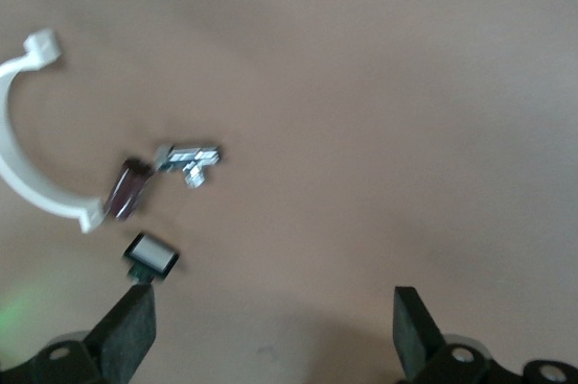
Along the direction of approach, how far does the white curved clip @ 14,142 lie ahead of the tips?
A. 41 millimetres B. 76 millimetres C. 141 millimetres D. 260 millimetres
D
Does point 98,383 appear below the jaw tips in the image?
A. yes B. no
A
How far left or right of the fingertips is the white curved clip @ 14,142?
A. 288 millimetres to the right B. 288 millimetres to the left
B
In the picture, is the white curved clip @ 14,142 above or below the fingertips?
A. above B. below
A
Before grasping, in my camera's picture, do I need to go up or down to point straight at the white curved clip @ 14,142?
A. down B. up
B
